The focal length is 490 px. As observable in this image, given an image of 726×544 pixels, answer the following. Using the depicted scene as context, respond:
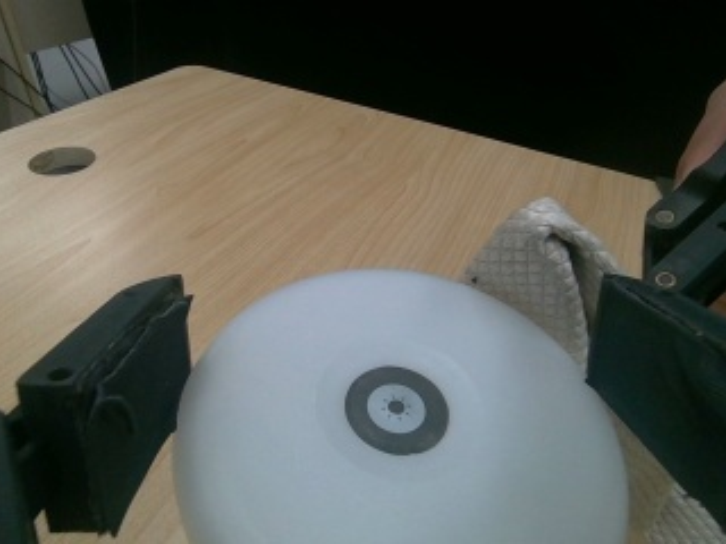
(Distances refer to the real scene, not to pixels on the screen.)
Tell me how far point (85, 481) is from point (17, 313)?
0.243 meters

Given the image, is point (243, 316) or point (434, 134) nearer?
point (243, 316)

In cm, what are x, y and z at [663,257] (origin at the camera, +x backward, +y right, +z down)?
(-15.3, 9.1, -0.4)

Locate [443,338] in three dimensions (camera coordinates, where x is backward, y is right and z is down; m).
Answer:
(-0.092, 0.015, 0.012)

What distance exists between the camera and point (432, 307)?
0.315 ft

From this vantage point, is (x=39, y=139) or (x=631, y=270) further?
(x=39, y=139)

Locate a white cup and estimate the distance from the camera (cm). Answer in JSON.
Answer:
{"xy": [400, 431], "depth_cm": 8.8}

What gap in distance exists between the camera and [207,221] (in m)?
0.335

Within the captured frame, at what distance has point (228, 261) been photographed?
1.001 feet

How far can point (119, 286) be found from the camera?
27.7 centimetres

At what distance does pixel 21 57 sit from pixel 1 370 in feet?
4.841

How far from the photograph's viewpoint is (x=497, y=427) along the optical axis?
0.281 feet

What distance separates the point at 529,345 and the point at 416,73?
0.742 m

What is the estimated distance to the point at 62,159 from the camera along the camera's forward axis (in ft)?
1.247

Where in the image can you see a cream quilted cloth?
(547,261)

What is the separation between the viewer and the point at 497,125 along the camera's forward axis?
0.725 m

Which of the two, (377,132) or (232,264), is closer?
(232,264)

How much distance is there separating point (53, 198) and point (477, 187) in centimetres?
32.3

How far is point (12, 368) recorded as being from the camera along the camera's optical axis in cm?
22.7
